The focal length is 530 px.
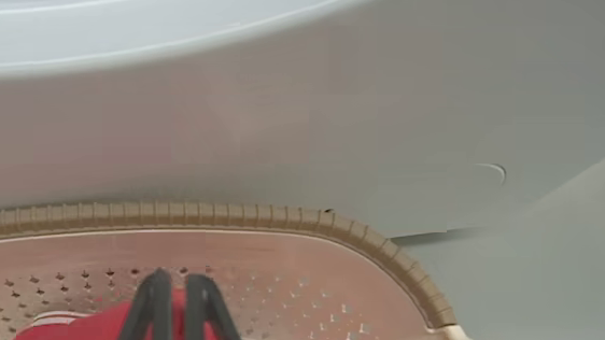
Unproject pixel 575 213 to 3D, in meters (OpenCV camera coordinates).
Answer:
(0.189, 0.033, 0.422)

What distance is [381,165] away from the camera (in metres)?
0.225

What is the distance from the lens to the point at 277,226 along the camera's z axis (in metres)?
0.197

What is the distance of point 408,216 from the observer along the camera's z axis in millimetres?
299

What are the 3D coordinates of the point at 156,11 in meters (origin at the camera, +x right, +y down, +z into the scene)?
(-0.034, -0.037, 0.122)

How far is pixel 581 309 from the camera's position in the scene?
0.383 meters

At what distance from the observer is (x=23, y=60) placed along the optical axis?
11.2cm

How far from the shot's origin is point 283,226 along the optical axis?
0.198 m

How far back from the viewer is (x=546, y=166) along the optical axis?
11.21 inches

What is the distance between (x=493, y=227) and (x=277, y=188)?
226mm

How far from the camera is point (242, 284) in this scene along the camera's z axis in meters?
0.225

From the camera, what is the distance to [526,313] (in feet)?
1.205

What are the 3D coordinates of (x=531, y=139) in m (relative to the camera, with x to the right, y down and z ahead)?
(0.093, -0.012, 0.247)
